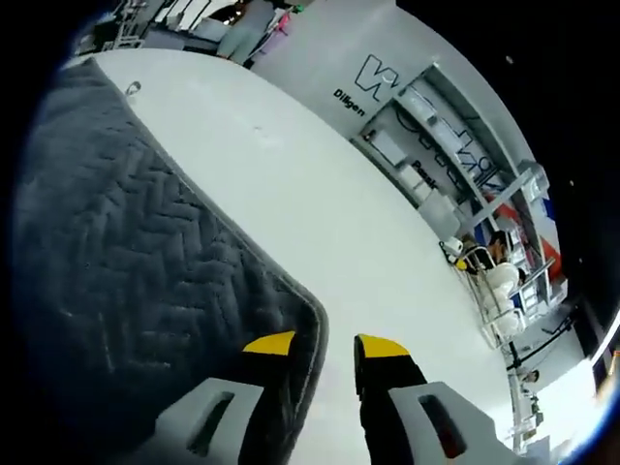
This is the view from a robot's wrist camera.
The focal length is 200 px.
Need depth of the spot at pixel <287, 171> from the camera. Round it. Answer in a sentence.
Seen from the camera, the spot at pixel <287, 171> lies at a depth of 27 cm.
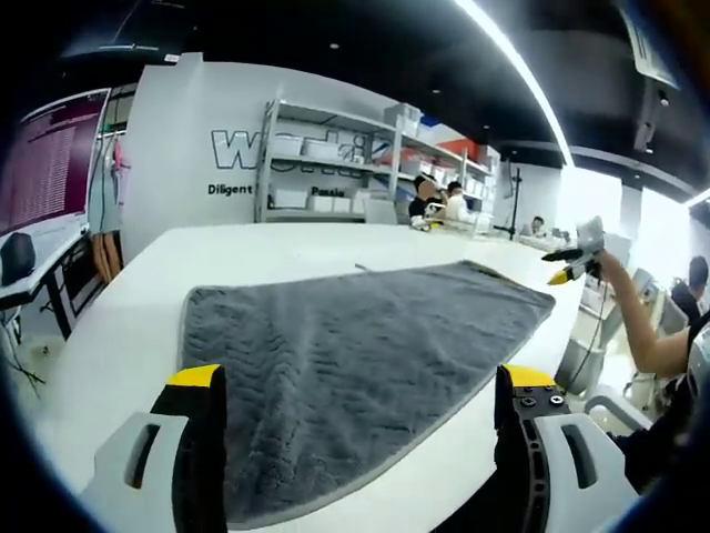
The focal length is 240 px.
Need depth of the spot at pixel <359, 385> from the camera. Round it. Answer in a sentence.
Seen from the camera, the spot at pixel <359, 385> lies at a depth of 20 cm.
